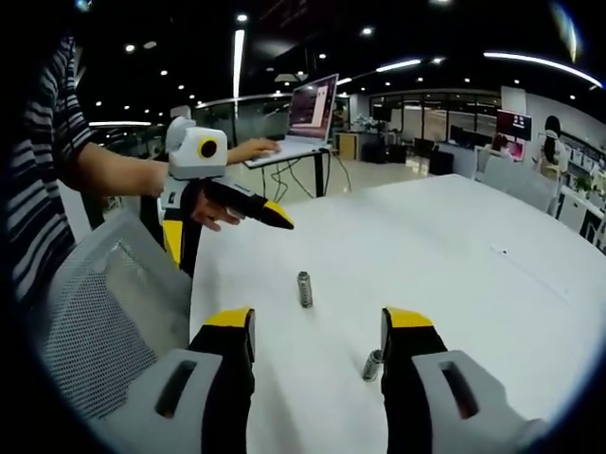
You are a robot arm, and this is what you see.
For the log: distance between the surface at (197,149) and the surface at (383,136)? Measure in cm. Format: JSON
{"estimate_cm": 535.9}
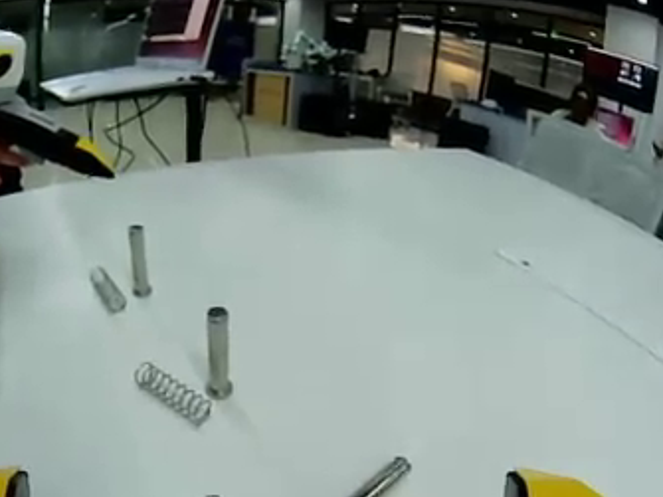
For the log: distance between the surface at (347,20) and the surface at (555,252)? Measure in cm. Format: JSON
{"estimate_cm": 594.7}
